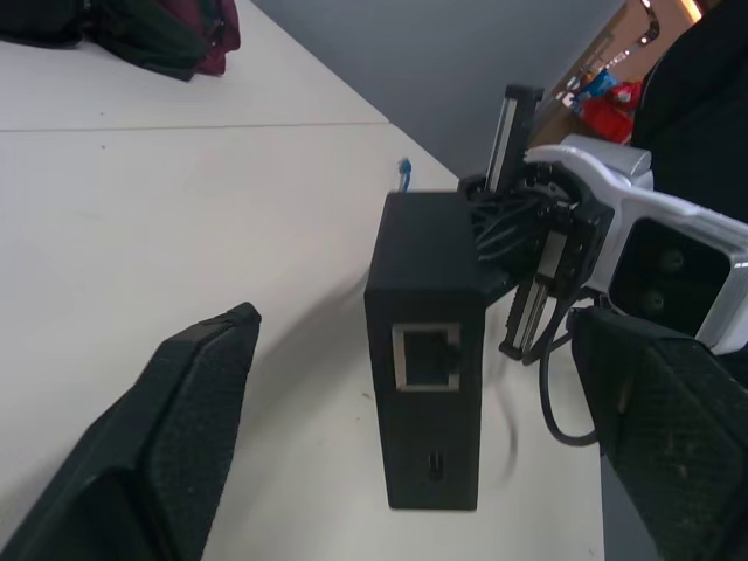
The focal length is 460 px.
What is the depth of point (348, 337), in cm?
27.3
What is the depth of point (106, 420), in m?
0.061
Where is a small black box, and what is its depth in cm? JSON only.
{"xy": [424, 298], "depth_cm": 8.7}
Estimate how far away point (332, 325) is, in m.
0.272
